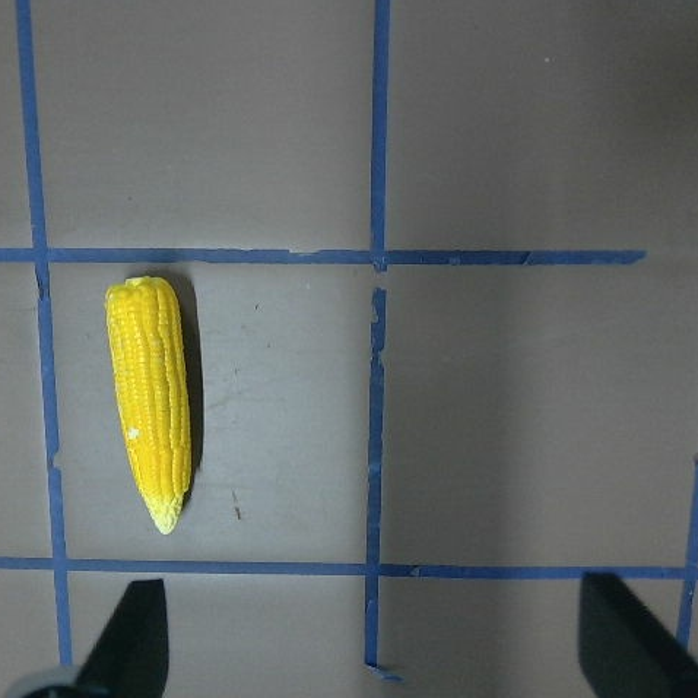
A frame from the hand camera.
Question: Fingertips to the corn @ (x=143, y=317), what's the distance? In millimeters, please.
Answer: 321

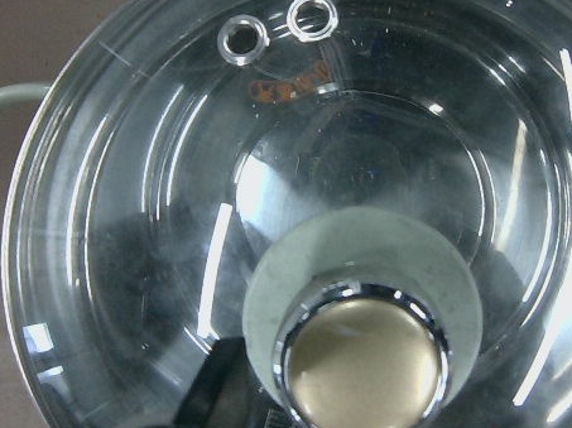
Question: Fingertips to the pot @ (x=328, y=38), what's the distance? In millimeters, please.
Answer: 109

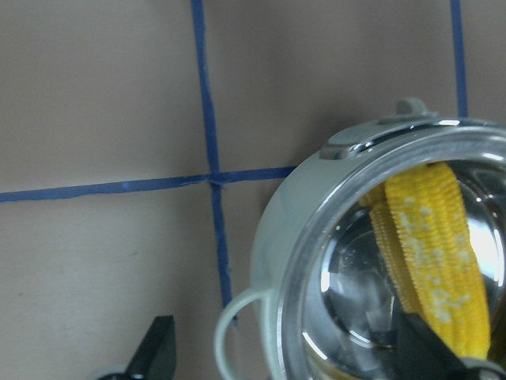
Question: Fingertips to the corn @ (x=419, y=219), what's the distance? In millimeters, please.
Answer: 150

